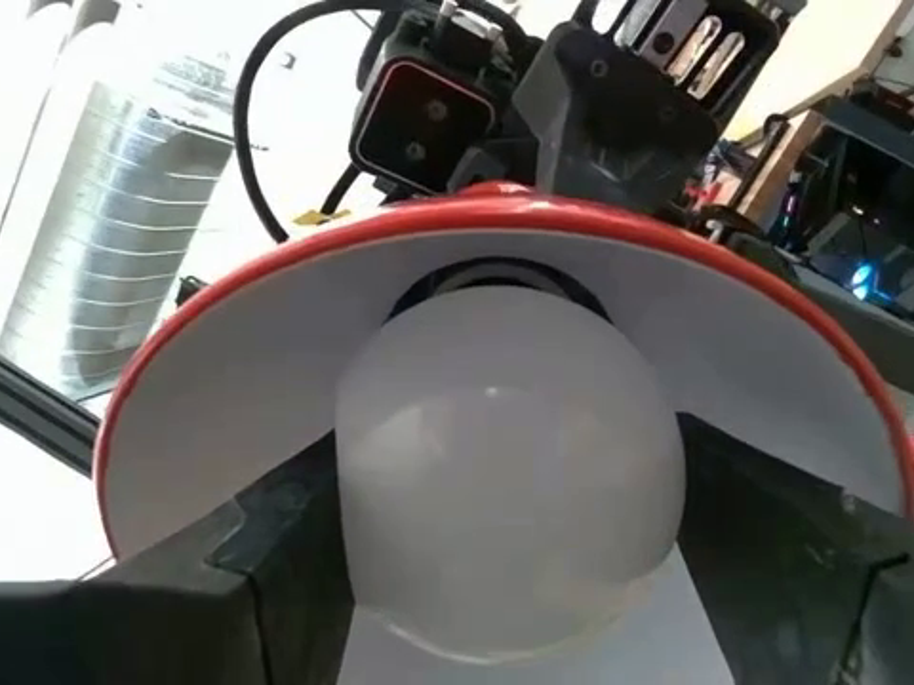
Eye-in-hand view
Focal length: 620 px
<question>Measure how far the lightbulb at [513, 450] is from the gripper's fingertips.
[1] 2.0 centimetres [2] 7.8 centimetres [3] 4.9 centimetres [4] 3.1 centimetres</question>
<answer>[4] 3.1 centimetres</answer>
